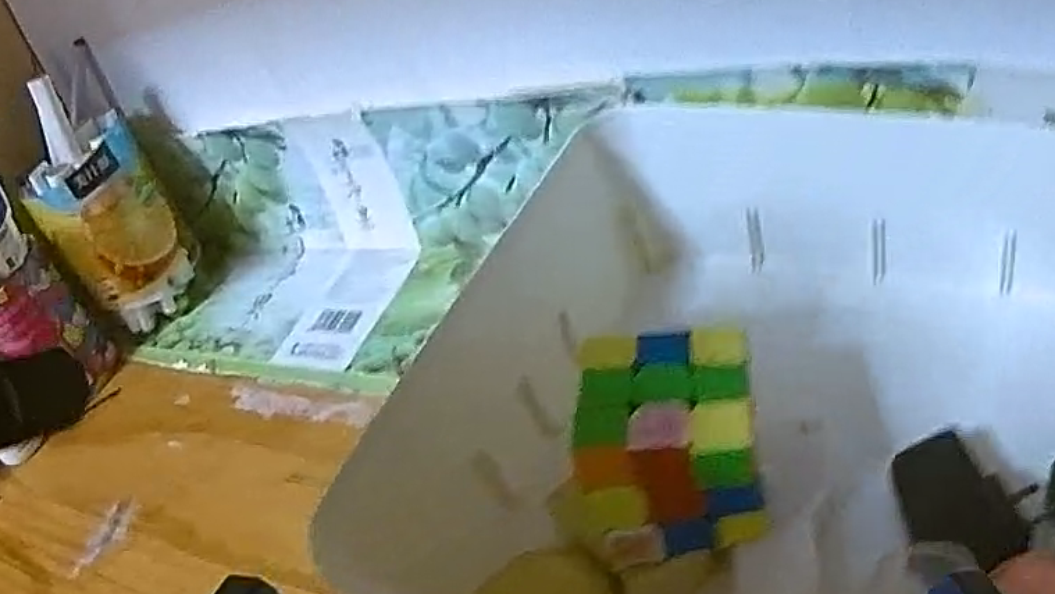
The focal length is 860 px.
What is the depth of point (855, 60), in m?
0.33
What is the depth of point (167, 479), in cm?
41.5
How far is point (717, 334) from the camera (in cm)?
28.1
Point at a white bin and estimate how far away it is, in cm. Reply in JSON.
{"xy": [916, 274], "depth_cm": 37.1}
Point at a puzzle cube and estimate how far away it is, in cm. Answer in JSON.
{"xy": [662, 413], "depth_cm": 25.8}
